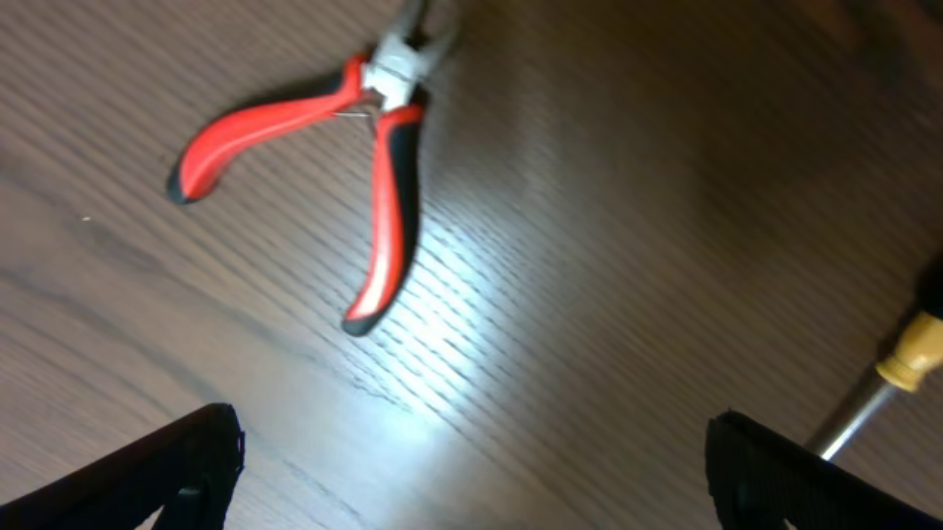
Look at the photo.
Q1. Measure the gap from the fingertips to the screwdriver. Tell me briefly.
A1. The gap is 140 mm.

